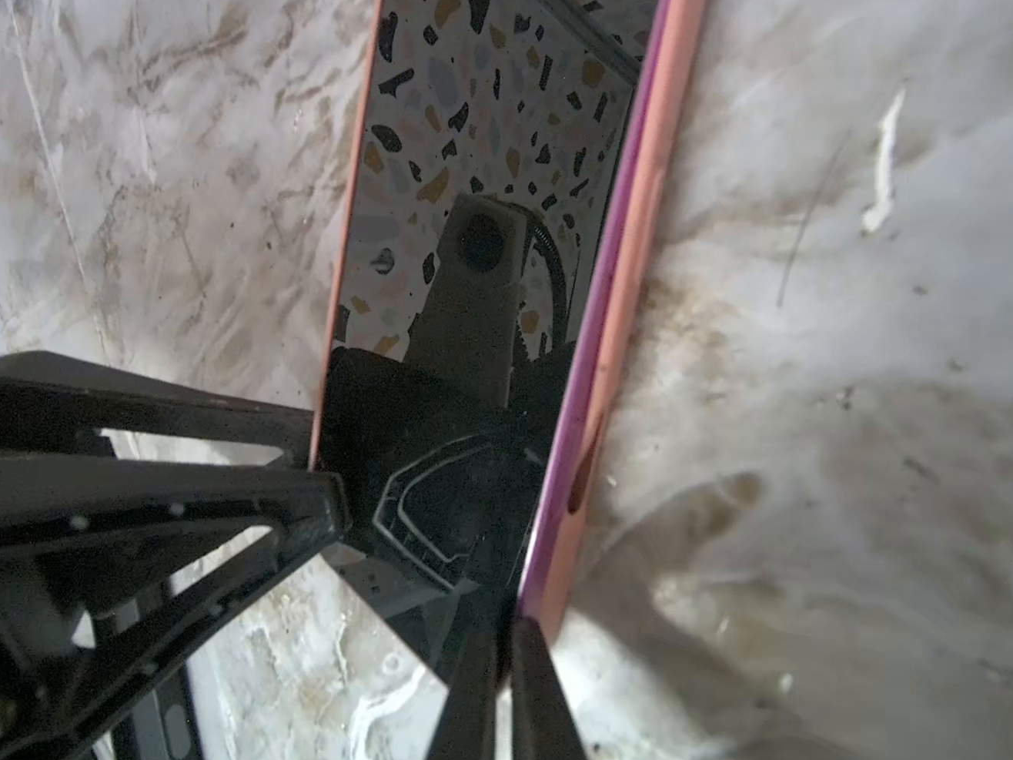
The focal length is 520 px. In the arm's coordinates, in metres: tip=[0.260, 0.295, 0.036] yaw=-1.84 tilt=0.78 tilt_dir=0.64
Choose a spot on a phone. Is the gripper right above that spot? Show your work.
Phone: pixel (539, 7)
Spot straight below the gripper: (556, 605)
Gap right in the image ≈ 0.001 m
Gap up in the image ≈ 0.112 m
Image right, in the arm's axes = (cos(yaw), sin(yaw)) = (cos(-1.84), sin(-1.84)) = (-0.266, -0.964)
Image up, in the arm's axes = (-sin(yaw), cos(yaw)) = (0.964, -0.266)
Move = gap right × image right + gap up × image up = 0.001 × (-0.266, -0.964) + 0.112 × (0.964, -0.266) = (0.108, -0.031) m
Goal = tip + move = (0.260, 0.295) + (0.108, -0.031) = (0.368, 0.264) m
Distance to move = √(0.108² + (-0.031)²) = 0.112 m
Lined up (within 0.02 m)? 0.112 ≥ 0.02, so no
